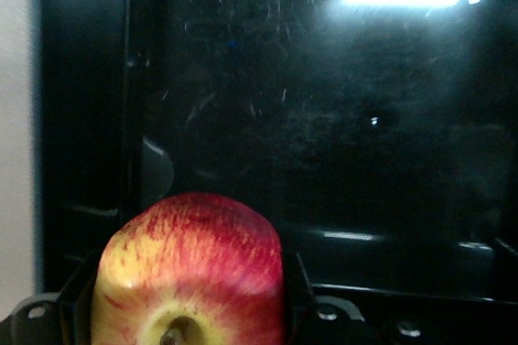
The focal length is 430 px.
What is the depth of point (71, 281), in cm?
13.3
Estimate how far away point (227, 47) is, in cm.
24.8
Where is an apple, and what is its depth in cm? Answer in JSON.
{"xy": [189, 294], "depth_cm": 12.1}
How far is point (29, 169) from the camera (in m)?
0.271
